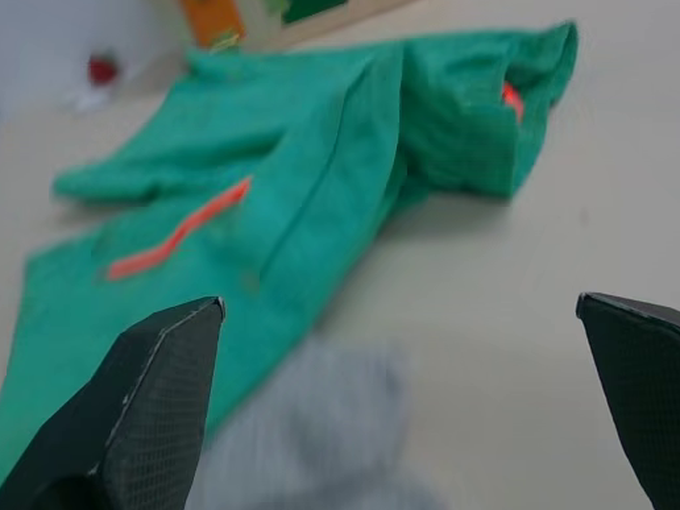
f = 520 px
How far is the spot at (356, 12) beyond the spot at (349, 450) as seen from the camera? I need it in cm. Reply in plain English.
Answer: About 34.1 centimetres further away.
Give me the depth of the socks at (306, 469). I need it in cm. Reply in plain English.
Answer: Close to 17.1 centimetres.
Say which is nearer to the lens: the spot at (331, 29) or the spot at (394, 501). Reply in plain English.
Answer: That's the spot at (394, 501).
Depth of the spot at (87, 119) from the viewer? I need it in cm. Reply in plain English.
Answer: Somewhere near 55.2 centimetres.
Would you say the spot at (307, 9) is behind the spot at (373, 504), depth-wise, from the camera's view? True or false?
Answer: true
